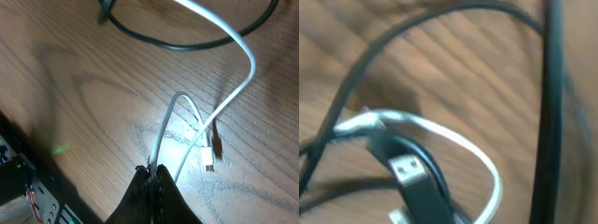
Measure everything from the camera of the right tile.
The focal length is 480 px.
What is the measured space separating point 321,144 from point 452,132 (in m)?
0.074

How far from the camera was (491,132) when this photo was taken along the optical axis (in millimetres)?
292

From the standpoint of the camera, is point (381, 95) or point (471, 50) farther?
point (471, 50)

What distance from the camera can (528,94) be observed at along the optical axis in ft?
1.003

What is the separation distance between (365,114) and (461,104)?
58 mm

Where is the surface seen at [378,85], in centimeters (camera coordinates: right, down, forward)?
(-3.3, -1.3, 24.2)

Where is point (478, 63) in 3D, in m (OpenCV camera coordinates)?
(0.018, -0.028, 0.277)

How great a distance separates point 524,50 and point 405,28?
0.281 ft

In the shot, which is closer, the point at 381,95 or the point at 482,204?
the point at 381,95

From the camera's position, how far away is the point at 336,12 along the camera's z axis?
22.4 centimetres

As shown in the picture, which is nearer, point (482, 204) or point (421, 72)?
point (421, 72)

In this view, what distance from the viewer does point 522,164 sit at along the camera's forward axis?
313 millimetres

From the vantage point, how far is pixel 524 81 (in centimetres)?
30.1

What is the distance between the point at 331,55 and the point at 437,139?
0.075m

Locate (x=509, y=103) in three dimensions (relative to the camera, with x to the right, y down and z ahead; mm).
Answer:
(39, -5, 297)

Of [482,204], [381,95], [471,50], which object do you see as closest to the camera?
[381,95]

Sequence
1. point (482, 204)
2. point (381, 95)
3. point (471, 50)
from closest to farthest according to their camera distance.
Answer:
point (381, 95) < point (471, 50) < point (482, 204)

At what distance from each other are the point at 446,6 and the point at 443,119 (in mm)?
61

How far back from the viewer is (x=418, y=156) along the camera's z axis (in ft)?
0.838

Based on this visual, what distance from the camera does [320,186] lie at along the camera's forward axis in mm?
233

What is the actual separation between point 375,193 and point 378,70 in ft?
0.205

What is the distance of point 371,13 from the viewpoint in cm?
23.4

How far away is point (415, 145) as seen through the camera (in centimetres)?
25.4
